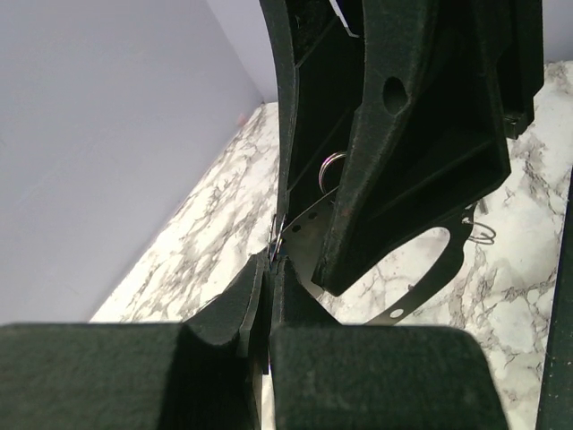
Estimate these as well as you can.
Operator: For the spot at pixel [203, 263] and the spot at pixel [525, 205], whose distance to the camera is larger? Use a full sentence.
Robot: Of the spot at pixel [203, 263] and the spot at pixel [525, 205], the one with the larger depth is the spot at pixel [203, 263].
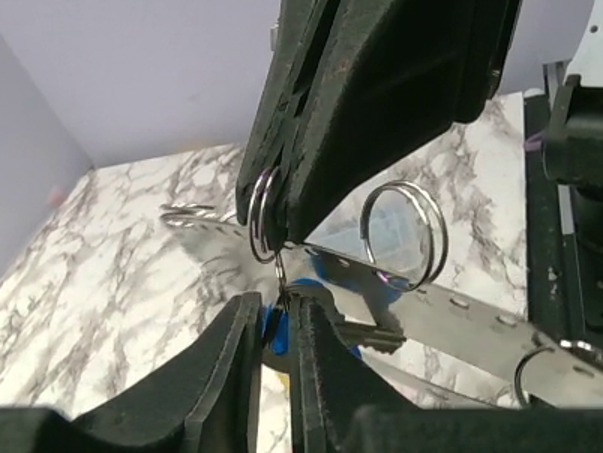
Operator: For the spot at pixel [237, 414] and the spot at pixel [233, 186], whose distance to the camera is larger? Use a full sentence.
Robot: Of the spot at pixel [237, 414] and the spot at pixel [233, 186], the one with the larger depth is the spot at pixel [233, 186].
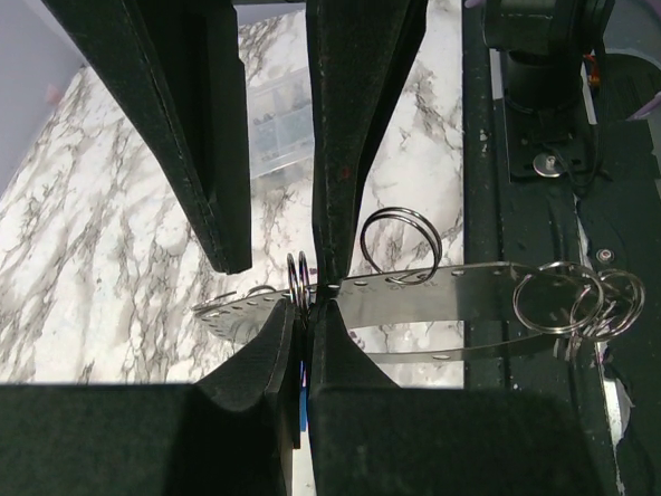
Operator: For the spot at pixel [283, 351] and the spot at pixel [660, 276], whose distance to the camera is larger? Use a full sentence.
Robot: Of the spot at pixel [283, 351] and the spot at pixel [660, 276], the one with the larger depth is the spot at pixel [660, 276].
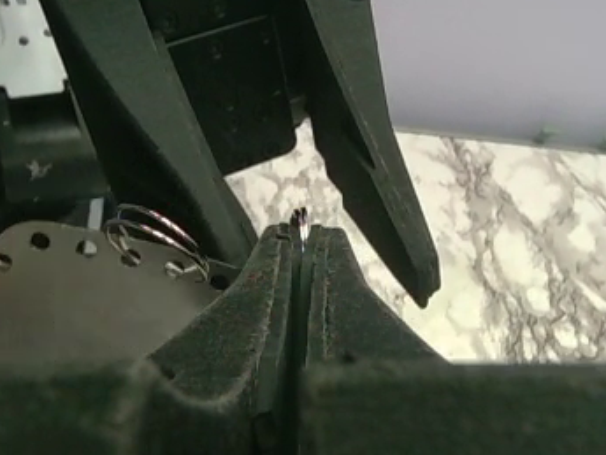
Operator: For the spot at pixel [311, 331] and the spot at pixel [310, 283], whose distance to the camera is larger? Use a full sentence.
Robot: Of the spot at pixel [311, 331] and the spot at pixel [310, 283], the one with the larger depth is the spot at pixel [310, 283].
